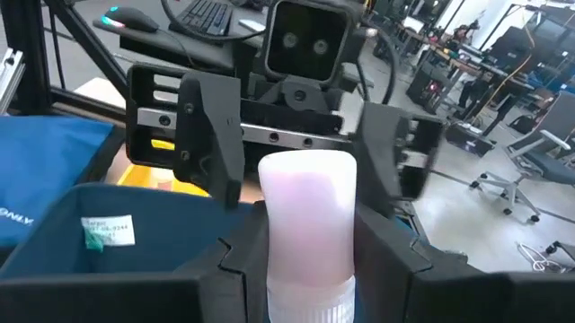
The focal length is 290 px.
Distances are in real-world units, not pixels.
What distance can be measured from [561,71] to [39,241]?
5.56m

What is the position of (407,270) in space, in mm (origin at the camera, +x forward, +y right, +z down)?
(64, 27, 24)

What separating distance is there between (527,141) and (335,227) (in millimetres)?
3514

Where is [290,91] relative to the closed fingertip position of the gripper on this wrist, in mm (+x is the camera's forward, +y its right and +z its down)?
(54, -8, -59)

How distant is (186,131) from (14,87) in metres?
0.46

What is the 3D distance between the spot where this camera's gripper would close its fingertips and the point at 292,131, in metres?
0.07

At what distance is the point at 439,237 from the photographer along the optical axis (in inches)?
87.49

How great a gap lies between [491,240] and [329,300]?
2.98 m

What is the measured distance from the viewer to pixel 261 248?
79mm

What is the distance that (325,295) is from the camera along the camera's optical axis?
9.7 cm

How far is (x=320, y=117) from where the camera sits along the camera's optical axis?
0.543 feet

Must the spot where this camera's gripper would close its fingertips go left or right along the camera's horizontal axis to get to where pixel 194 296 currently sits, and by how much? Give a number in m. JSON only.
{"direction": "left", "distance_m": 0.021}

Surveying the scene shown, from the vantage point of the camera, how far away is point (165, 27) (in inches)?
31.87

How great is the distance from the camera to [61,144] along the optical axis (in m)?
0.36

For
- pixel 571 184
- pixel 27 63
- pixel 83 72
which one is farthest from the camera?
pixel 571 184

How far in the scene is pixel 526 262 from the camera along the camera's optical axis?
236.2 centimetres

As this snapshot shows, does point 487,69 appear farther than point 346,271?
Yes

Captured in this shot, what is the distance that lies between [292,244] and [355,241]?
2.0 cm

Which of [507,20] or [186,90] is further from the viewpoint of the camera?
[507,20]

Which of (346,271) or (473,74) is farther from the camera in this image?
(473,74)

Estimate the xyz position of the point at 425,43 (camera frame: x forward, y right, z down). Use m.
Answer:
(4.940, 2.398, -2.053)

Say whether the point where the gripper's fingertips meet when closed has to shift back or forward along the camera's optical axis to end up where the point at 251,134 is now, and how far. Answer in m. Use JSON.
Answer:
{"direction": "forward", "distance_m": 0.053}

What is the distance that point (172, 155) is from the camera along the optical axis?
160mm

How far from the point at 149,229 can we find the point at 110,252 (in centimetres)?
4.7

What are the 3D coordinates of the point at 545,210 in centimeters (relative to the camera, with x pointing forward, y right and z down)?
(323.9, 293.4, 53.4)

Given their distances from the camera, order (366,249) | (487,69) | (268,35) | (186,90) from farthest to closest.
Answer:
(487,69) > (268,35) > (186,90) > (366,249)

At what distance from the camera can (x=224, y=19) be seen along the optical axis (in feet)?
3.17
